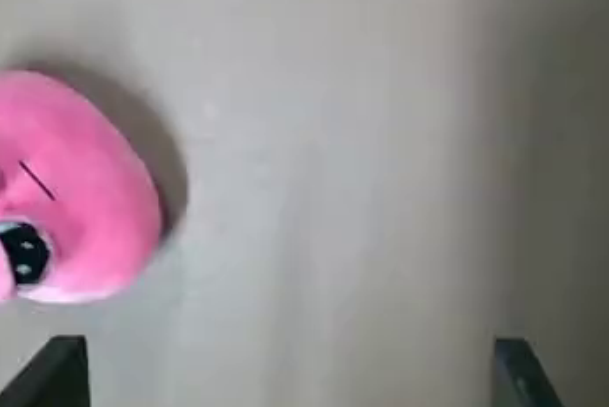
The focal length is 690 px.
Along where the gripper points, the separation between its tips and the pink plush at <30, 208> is 299 millimeters.
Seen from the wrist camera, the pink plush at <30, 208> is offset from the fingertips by 200 millimeters left.
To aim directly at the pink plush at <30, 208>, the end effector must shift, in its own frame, down.
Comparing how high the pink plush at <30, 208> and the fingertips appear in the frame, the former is higher.
